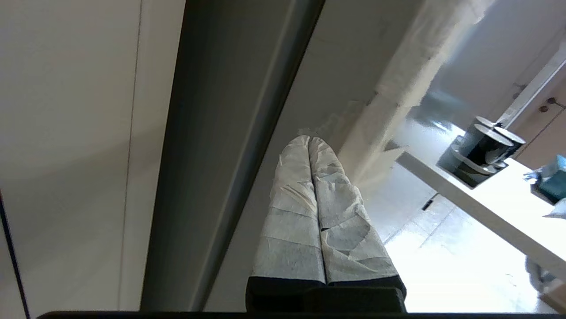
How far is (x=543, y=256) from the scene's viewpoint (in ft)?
1.857
